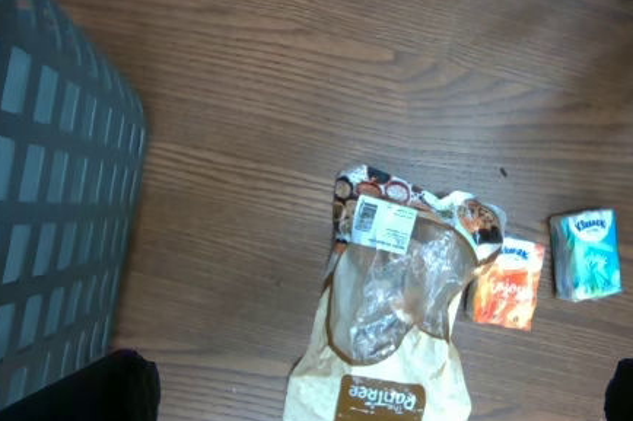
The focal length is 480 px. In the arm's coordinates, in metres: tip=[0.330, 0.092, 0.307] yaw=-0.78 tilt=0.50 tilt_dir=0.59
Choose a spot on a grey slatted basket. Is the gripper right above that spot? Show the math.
Grey slatted basket: pixel (28, 121)
Where the gripper would land: (339, 266)
Offset right in the picture ~ -0.141 m
Offset up in the picture ~ 0.077 m
Picture right, in the arm's axes = (cos(yaw), sin(yaw)) = (cos(-0.78), sin(-0.78)) = (0.711, -0.703)
Picture up, in the arm's axes = (-sin(yaw), cos(yaw)) = (0.703, 0.711)
Move = offset right * picture right + offset up * picture up = -0.141 * (0.711, -0.703) + 0.077 * (0.703, 0.711) = (-0.046, 0.154) m
Goal = tip + move = (0.330, 0.092) + (-0.046, 0.154) = (0.284, 0.246) m
Length of the move = sqrt((-0.046)**2 + 0.154**2) = 0.161 m
Lined up (within 0.02 m)? 0.161 >= 0.02, so no
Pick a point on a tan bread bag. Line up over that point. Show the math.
Tan bread bag: pixel (378, 391)
Where the gripper would land: (339, 266)
Offset right in the picture ~ 0.031 m
Offset up in the picture ~ -0.098 m
Picture right, in the arm's axes = (cos(yaw), sin(yaw)) = (cos(-0.78), sin(-0.78)) = (0.711, -0.703)
Picture up, in the arm's axes = (-sin(yaw), cos(yaw)) = (0.703, 0.711)
Move = offset right * picture right + offset up * picture up = 0.031 * (0.711, -0.703) + (-0.098) * (0.703, 0.711) = (-0.047, -0.091) m
Goal = tip + move = (0.330, 0.092) + (-0.047, -0.091) = (0.283, 0.001) m
Length of the move = sqrt((-0.047)**2 + (-0.091)**2) = 0.102 m
Lined up before the move (within 0.02 m)? 0.102 >= 0.02, so no
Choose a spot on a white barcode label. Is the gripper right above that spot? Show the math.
White barcode label: pixel (384, 219)
Where the gripper would land: (339, 266)
Offset right in the picture ~ 0.035 m
Offset up in the picture ~ 0.039 m
Picture right, in the arm's axes = (cos(yaw), sin(yaw)) = (cos(-0.78), sin(-0.78)) = (0.711, -0.703)
Picture up, in the arm's axes = (-sin(yaw), cos(yaw)) = (0.703, 0.711)
Move = offset right * picture right + offset up * picture up = 0.035 * (0.711, -0.703) + 0.039 * (0.703, 0.711) = (0.052, 0.003) m
Goal = tip + move = (0.330, 0.092) + (0.052, 0.003) = (0.382, 0.095) m
Length of the move = sqrt(0.052**2 + 0.003**2) = 0.052 m
Lined up (within 0.02 m)? 0.052 >= 0.02, so no
